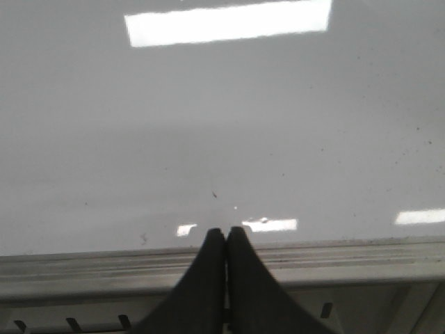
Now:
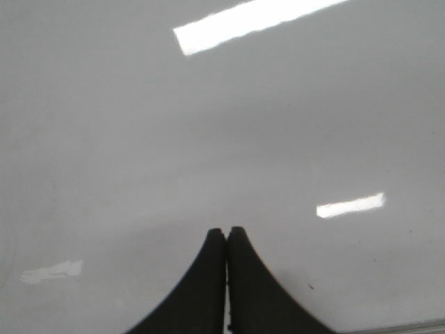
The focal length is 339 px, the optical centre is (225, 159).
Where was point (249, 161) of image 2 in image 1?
[174, 64]
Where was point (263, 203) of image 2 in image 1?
[181, 111]
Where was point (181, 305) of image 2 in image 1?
on the gripper
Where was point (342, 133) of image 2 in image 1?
[274, 53]
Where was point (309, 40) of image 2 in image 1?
out of view
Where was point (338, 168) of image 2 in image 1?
[264, 87]
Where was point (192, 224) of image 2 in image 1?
[96, 121]
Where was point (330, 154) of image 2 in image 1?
[259, 72]
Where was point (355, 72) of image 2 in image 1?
out of view
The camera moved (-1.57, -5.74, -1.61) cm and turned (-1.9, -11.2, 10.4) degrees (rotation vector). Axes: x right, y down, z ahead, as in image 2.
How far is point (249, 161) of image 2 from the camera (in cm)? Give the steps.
Match in image 1: (174, 64)
Lens distortion: small
With the camera's turn undone = (174, 64) rotated by (1.9, 11.2, -10.4) degrees = (223, 58)
Parallax in y = 58 - 161 = -103 px
Pixels from centre = 58 - 159 = -101 px
Depth = (focal length * move down - pixels from centre * move ahead) / parallax = (339 * (-5.74) - (-101) * (-1.61)) / (-103) = (-1945.86 - 162.61) / (-103) = -2108.47 / (-103) = 20.5 cm
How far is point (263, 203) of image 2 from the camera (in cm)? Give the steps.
Match in image 1: (181, 111)
Lens distortion: small
With the camera's turn undone = (181, 111) rotated by (1.9, 11.2, -10.4) degrees = (238, 103)
Parallax in y = 103 - 203 = -100 px
Pixels from centre = 103 - 159 = -56 px
Depth = (focal length * move down - pixels from centre * move ahead) / parallax = (339 * (-5.74) - (-56) * (-1.61)) / (-100) = (-1945.86 - 90.16) / (-100) = -2036.02 / (-100) = 20.4 cm
